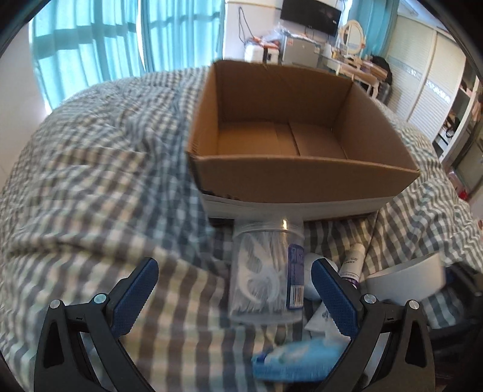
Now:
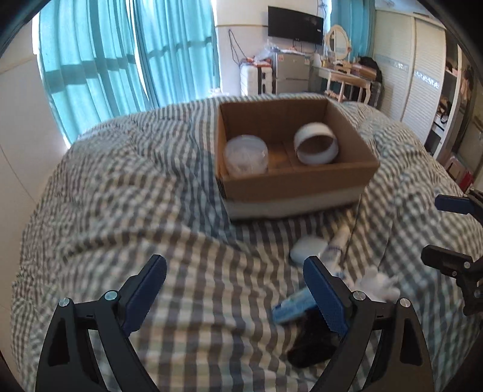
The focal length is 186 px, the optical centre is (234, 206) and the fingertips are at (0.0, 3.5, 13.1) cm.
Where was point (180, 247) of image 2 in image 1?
[130, 261]
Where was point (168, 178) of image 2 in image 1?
[133, 154]
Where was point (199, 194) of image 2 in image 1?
[169, 178]
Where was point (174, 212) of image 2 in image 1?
[129, 204]
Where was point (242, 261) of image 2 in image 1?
[219, 288]
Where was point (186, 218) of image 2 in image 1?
[147, 213]
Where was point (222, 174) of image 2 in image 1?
[199, 151]
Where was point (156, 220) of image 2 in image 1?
[100, 219]
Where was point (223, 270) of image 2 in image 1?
[191, 297]
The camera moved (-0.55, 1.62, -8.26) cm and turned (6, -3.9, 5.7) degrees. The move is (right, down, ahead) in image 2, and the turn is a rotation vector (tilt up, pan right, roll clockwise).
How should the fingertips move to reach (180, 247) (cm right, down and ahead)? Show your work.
Match in image 1: (130, 261)
Lens distortion: too large to triangulate
Depth by eye ≈ 19.3 cm
Right of the camera ≈ -5.8 cm
Down from the camera ≈ 4.4 cm
From the fingertips = (right, down, depth) - fingertips = (-5.8, 4.4, 19.3) - (0.0, 3.5, 13.1) = (-5.8, 0.9, 6.2) cm
Between the fingers? no
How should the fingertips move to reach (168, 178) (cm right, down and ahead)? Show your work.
Match in image 1: (133, 154)
Lens distortion: too large to triangulate
Depth by eye ≈ 30.1 cm
Right of the camera ≈ -11.2 cm
Down from the camera ≈ -4.8 cm
From the fingertips = (right, down, depth) - fingertips = (-11.2, -4.8, 30.1) - (0.0, 3.5, 13.1) = (-11.2, -8.3, 17.0) cm
Between the fingers? no
